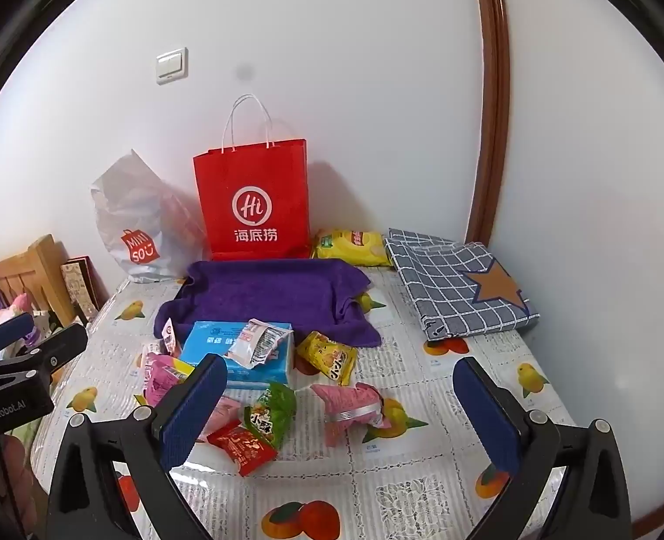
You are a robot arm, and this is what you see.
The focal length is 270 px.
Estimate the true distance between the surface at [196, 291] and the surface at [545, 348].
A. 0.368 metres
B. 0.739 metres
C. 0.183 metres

B. 0.739 metres

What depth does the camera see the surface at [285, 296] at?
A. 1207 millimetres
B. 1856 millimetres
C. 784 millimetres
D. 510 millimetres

D. 510 millimetres

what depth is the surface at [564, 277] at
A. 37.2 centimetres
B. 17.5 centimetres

A. 37.2 centimetres

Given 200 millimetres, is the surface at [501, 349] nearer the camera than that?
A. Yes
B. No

B. No

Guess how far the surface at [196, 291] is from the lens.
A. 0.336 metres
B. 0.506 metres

B. 0.506 metres

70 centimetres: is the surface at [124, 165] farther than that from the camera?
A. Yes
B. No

B. No

